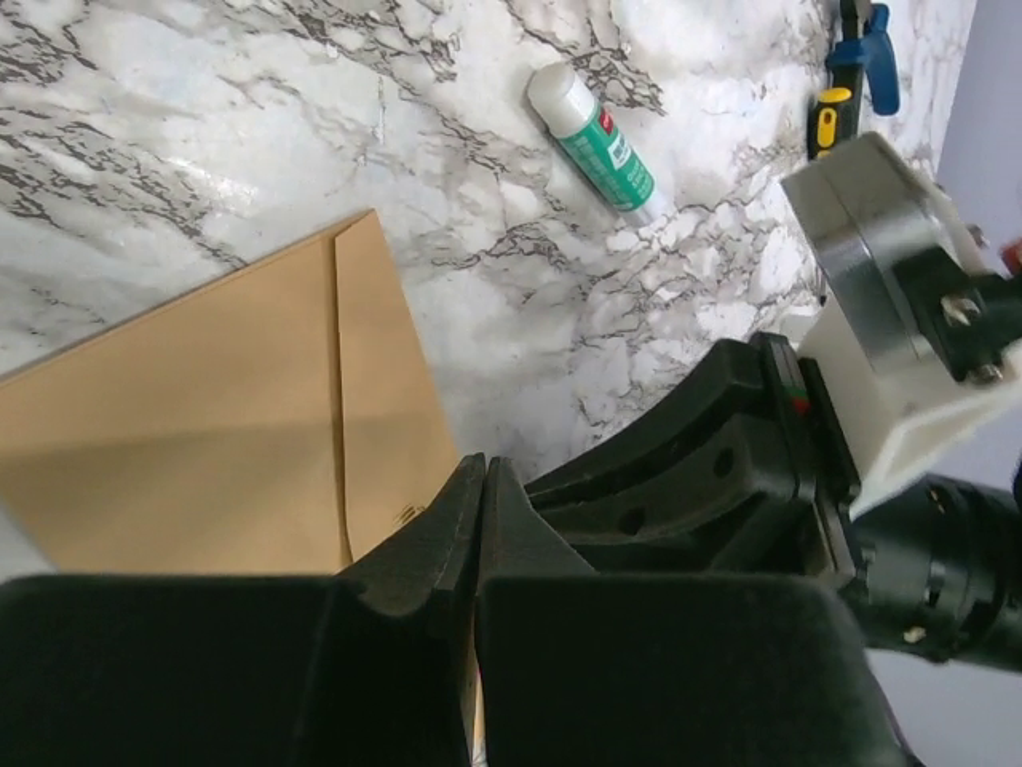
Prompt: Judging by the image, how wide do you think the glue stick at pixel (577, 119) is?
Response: 1.9 cm

